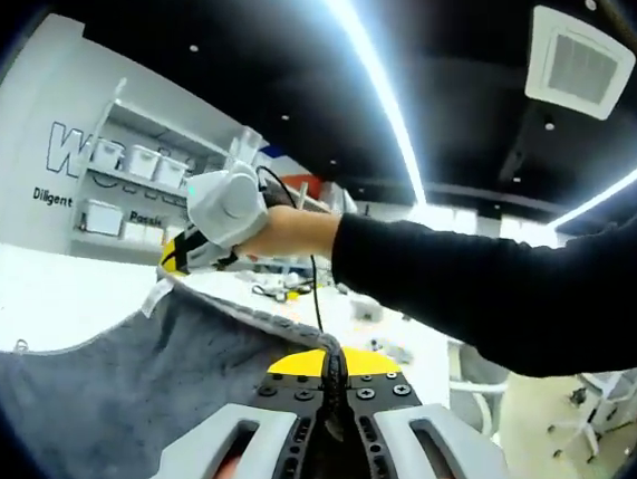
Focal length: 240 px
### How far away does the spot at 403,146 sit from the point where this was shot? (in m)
2.98

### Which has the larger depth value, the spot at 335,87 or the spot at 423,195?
spot at 423,195

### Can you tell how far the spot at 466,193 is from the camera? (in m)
4.21

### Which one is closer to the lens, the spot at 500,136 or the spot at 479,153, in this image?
spot at 500,136

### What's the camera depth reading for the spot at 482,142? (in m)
2.50

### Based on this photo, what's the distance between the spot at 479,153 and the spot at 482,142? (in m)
0.31

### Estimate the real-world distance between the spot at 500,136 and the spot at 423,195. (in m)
2.68

